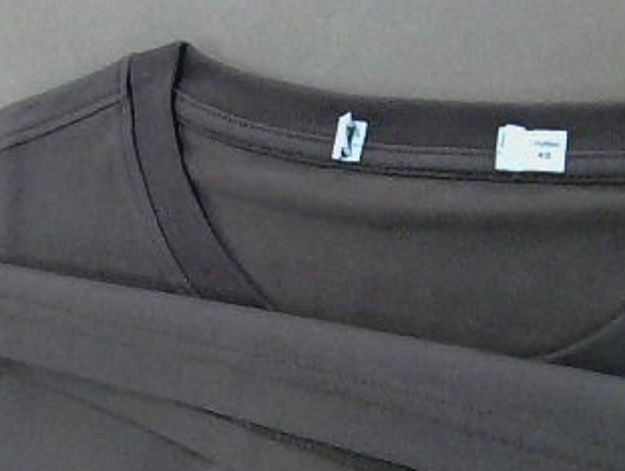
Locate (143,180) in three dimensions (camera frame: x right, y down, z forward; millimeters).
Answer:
(-57, -19, 309)

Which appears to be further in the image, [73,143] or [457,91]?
[73,143]

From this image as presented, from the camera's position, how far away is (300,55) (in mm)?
296

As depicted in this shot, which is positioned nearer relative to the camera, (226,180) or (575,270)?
(575,270)

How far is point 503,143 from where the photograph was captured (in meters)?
0.28

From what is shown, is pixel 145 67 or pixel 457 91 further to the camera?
pixel 145 67

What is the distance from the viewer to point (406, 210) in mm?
287

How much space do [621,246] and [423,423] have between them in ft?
0.25

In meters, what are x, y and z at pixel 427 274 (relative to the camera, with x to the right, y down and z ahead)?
(0.034, 0.012, 0.286)

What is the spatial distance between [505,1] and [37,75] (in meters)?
0.16

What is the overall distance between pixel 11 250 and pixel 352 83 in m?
0.14

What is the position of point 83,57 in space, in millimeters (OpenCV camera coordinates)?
(-79, -61, 316)

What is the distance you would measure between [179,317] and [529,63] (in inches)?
5.27

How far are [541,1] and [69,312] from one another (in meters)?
0.18

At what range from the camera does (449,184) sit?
28.4 centimetres

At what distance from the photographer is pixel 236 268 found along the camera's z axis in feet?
0.99

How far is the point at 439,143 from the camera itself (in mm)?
284

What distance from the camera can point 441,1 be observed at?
11.18 inches

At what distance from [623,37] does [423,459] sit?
13.5 centimetres

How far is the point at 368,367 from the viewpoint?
0.29m

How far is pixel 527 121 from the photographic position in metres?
0.28
